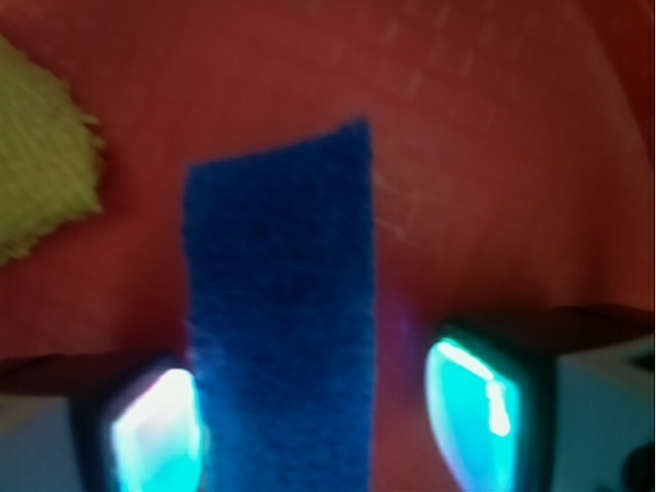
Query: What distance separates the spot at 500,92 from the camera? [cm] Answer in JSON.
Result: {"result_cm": 6.8}
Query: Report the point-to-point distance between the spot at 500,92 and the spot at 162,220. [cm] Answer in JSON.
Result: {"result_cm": 7.6}
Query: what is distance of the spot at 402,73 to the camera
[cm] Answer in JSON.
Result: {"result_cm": 6.8}
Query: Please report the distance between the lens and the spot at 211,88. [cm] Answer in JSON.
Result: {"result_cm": 6.9}
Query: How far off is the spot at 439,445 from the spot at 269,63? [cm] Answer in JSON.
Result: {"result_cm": 9.0}
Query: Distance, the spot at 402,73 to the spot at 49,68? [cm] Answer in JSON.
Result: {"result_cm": 7.8}
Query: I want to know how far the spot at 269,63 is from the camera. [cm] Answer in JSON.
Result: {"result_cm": 6.9}
